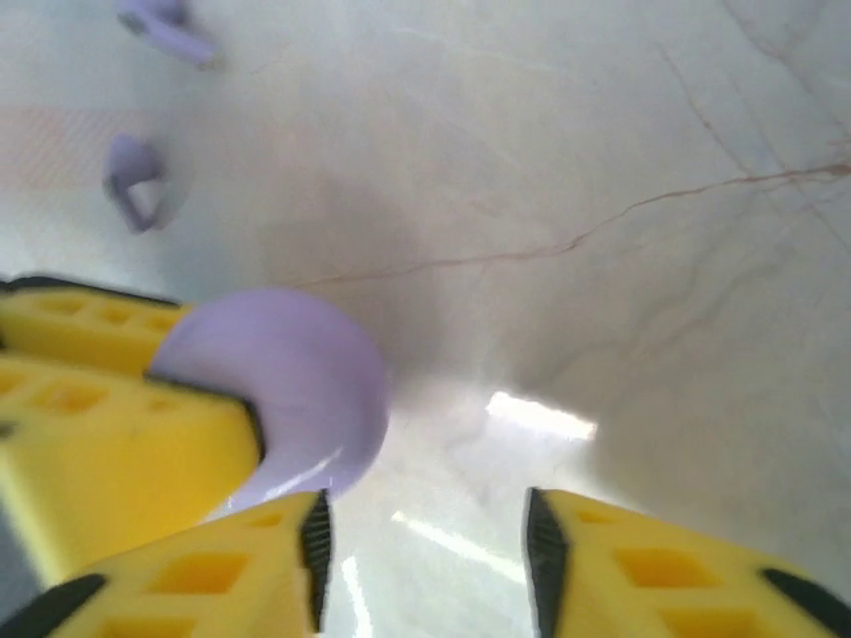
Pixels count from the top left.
- Relative to my fingertips, how far to the side is the small purple earbud at <164, 25> (inches)? Format: JSON Use signs: + is right.
- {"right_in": -2.6}
- In the wrist camera image, does the gripper need to move up or down to point straight at the small purple earbud at <164, 25>? Format: JSON
- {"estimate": "up"}
- Project the fingertip-to-small purple earbud at <164, 25> vector onto the approach axis: how long is it (inches)? Format: JSON
- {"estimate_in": 3.2}
